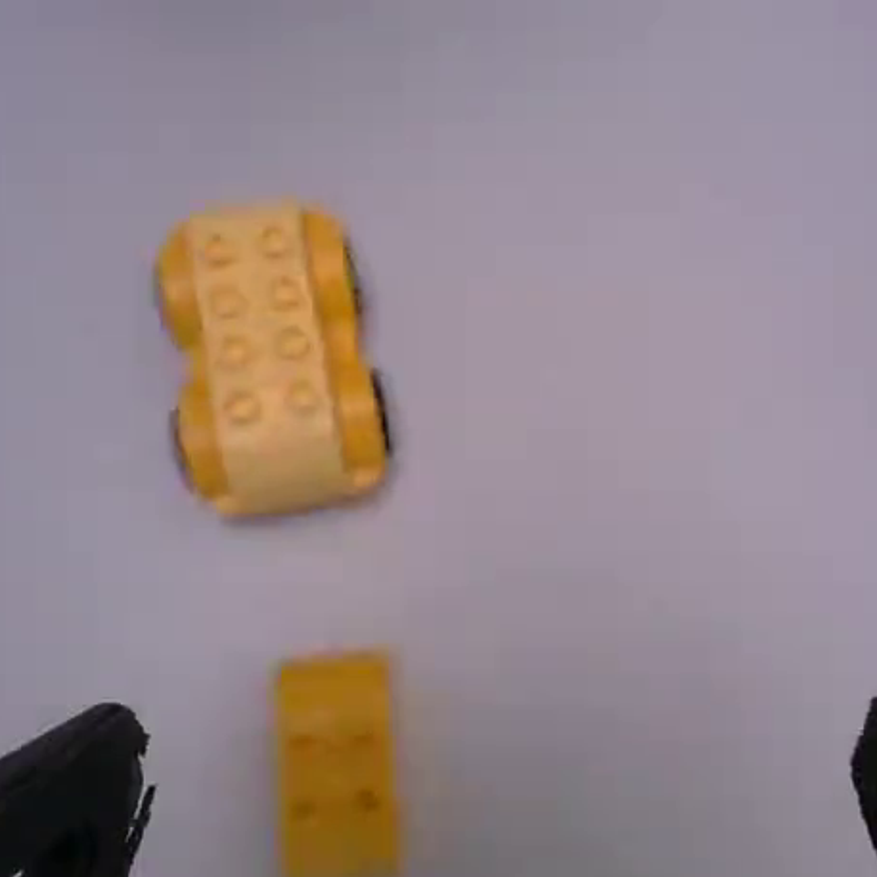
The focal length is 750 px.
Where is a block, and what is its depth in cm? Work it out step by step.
Pixel: (337, 770)
Opposite edges: (277, 772), (395, 765)
Size in the image = √((395 - 277)² + (772 - 765)²) = 118 px
Real size ≈ 3.2 cm
Distance from the camera = focal length × real size / size in the image = 750 × 3.2 / 118 = 20.3 cm
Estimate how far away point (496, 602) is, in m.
0.246
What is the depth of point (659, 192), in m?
0.282
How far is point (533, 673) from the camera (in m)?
0.243
